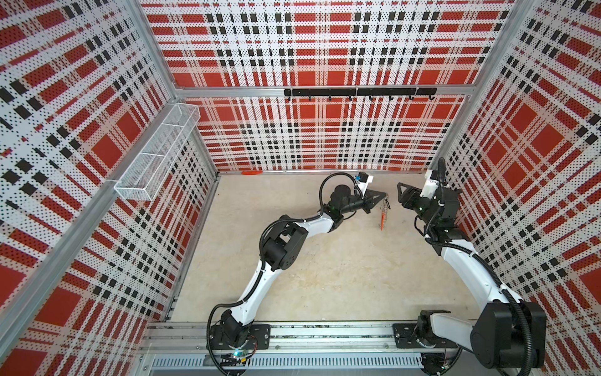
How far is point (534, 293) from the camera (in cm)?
69.7
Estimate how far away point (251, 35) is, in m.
0.787
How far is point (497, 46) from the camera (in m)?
0.796
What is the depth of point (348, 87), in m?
0.921
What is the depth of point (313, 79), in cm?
90.9
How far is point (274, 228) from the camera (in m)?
0.645
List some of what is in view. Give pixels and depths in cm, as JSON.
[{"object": "black hook rail", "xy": [370, 92], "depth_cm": 90.8}, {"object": "white wire mesh basket", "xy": [143, 178], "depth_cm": 70.3}]
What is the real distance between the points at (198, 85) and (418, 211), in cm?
94.7
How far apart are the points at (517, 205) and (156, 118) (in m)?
1.278
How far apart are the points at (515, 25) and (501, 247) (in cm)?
73.8
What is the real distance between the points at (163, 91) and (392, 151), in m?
1.060
